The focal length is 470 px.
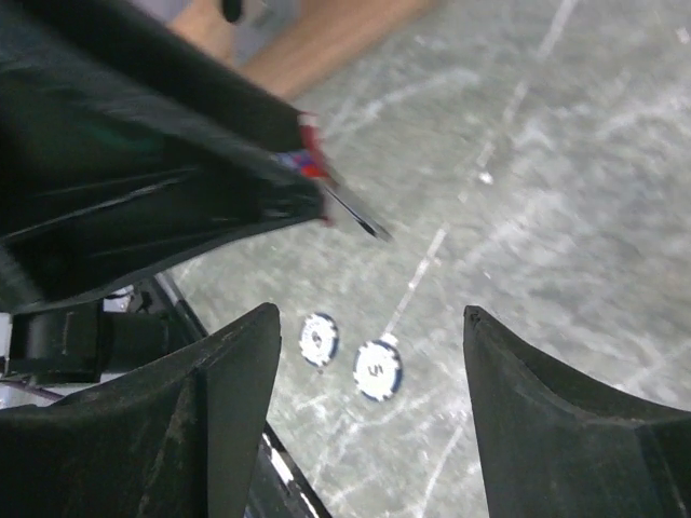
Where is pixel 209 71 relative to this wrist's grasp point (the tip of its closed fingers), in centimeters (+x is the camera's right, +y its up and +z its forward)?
(-5.0, 7.6, 0.0)

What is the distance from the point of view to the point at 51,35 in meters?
0.103

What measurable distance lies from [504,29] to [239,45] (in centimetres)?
30.4

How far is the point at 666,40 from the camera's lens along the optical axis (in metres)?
0.223

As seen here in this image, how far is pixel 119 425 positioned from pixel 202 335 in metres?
0.443

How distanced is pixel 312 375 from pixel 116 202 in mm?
266

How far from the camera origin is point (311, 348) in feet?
1.208

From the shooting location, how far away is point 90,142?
0.117m

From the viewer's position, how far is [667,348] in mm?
204

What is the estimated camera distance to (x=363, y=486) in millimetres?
317

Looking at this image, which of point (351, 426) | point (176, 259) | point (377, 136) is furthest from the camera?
point (377, 136)

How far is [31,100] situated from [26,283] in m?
0.044

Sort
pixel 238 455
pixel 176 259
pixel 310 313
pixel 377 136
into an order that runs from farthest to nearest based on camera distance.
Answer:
pixel 310 313 → pixel 377 136 → pixel 176 259 → pixel 238 455

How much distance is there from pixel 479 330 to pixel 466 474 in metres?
0.186

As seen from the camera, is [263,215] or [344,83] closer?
[263,215]

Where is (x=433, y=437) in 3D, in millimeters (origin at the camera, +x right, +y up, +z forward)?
(54, -110, 284)

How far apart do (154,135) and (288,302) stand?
288 mm

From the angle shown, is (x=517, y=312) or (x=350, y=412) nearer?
(x=517, y=312)

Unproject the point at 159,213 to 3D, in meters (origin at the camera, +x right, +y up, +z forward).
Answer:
(-0.051, 0.013, 0.134)

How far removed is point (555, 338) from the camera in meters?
0.241

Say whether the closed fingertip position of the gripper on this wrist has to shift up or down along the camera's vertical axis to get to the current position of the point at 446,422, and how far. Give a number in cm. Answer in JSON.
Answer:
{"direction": "down", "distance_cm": 8.1}

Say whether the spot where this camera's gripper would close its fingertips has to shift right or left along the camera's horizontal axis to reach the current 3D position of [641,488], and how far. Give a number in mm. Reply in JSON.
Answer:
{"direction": "right", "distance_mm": 24}

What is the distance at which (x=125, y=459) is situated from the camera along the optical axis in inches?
2.56

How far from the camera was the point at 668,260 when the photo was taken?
0.686 feet

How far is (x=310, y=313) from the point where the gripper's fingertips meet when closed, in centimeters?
23.3

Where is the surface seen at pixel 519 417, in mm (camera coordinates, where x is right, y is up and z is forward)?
(31, -28, 80)

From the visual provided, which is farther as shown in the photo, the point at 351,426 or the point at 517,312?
the point at 351,426
